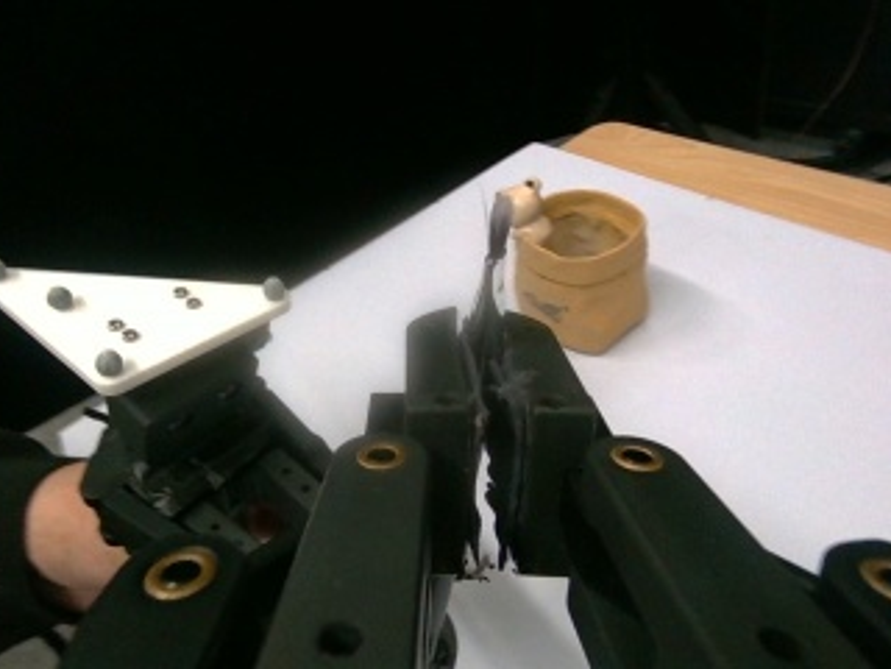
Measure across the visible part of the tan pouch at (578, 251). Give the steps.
True span ~ 10.0 cm
Endpoints: (572, 349), (583, 190)
Span in the image = sqrt((583 - 572)**2 + (349 - 190)**2) = 159 px
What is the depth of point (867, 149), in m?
1.43
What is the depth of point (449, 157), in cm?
128.2
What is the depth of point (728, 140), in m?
1.56
